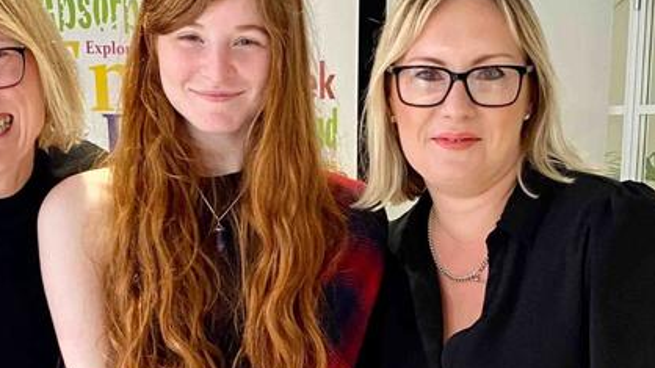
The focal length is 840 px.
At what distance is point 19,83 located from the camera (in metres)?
1.33

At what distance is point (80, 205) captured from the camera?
50.5 inches

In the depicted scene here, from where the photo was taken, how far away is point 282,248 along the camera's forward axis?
1307 millimetres

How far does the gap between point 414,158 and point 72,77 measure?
61 centimetres

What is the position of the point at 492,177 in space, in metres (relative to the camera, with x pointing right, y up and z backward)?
(0.26, 0.01, -1.37)

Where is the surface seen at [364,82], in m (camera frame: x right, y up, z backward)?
(0.12, 0.33, -2.77)

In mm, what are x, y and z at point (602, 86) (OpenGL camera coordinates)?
(973, 346, -3066)

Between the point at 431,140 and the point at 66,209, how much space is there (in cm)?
58

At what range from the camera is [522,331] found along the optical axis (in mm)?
1291

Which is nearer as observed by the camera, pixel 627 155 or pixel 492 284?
pixel 492 284

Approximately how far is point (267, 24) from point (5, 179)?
53cm

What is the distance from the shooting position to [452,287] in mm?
1402

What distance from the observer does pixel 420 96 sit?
1.32 meters

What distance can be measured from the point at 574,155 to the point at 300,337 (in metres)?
0.54

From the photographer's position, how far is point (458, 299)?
1.39 metres

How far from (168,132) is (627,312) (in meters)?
0.72

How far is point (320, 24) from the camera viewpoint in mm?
2597

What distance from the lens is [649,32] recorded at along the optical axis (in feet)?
10.1

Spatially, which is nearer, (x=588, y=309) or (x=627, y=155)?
(x=588, y=309)

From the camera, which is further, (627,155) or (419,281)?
(627,155)

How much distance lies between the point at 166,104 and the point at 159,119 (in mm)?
27
